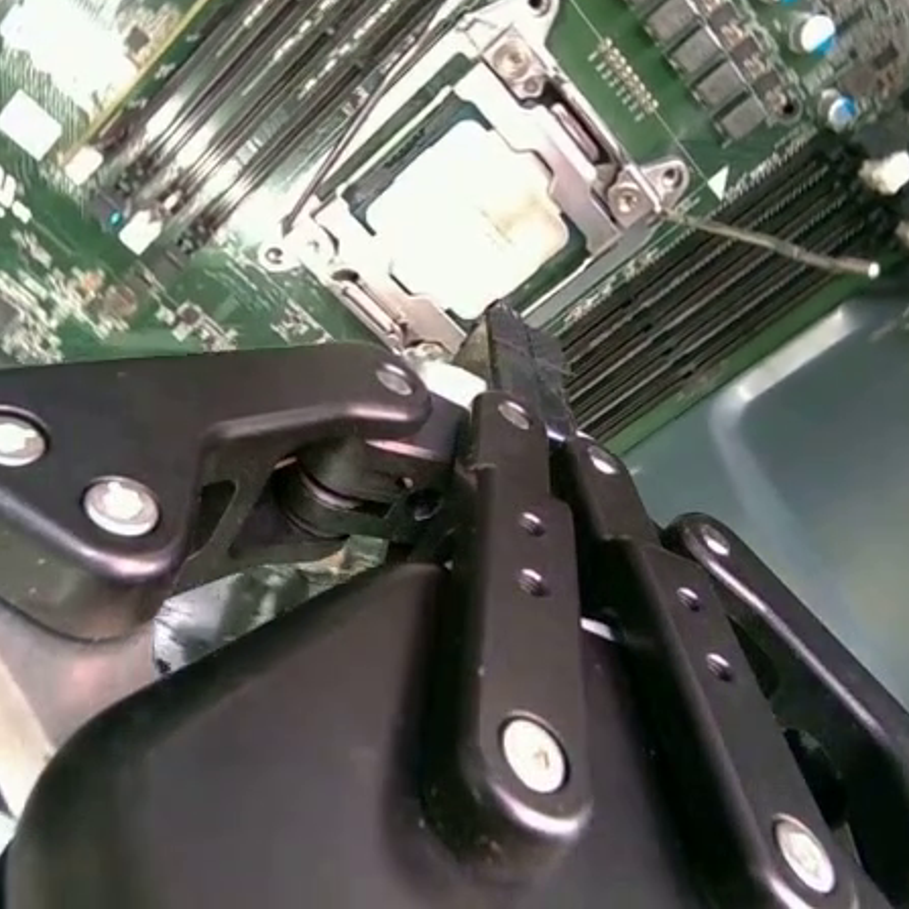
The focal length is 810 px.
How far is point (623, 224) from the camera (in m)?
0.21
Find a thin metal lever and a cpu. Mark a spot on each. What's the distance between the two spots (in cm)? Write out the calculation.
Thin metal lever: pixel (783, 247), depth ≈ 21.7 cm
Cpu: pixel (458, 216), depth ≈ 21.0 cm
Gap across the image ≈ 8.8 cm
Depth gap = 21.7 − 21.0 = 0.7 cm
Distance = √(gap across the image² + depth gap²) = √(8.8² + 0.7²) = 8.8 cm
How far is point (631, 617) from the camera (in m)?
0.09
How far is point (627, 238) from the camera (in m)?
0.22
